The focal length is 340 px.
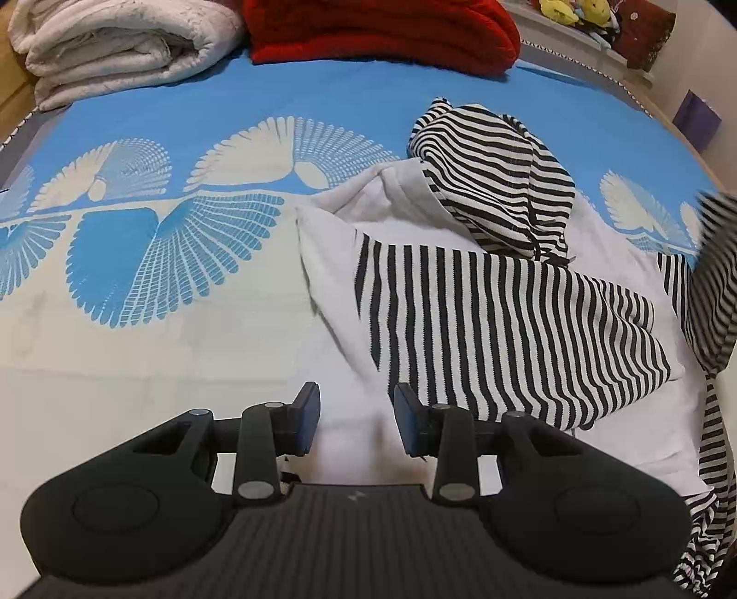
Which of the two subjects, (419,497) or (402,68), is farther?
(402,68)

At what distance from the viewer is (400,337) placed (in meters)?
0.285

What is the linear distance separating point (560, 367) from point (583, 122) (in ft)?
2.092

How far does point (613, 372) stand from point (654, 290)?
0.177 meters

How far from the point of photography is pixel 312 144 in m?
0.406

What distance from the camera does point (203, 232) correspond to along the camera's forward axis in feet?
1.055

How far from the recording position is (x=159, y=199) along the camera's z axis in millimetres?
343

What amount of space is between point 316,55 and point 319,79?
0.103 metres

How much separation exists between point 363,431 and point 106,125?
643mm

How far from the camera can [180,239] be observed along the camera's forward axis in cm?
31.6

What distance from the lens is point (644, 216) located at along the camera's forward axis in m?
0.434

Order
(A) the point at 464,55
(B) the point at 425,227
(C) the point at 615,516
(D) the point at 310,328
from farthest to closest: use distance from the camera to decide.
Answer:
(A) the point at 464,55 > (B) the point at 425,227 > (D) the point at 310,328 > (C) the point at 615,516

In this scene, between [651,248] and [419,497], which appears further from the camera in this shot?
[651,248]

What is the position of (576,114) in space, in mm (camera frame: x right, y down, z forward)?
(500, -448, 585)

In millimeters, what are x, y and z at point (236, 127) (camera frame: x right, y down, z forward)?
(-175, -256, 418)

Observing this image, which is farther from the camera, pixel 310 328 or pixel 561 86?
pixel 561 86

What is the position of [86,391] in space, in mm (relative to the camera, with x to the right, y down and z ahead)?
(-246, 74, 232)

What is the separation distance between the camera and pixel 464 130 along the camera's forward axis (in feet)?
1.157

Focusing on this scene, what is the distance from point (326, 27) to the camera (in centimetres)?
48.8

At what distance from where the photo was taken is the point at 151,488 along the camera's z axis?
0.174ft

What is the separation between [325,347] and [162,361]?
142mm

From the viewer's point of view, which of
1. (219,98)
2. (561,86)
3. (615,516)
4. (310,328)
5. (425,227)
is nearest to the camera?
(615,516)

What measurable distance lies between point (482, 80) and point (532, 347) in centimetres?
61.4
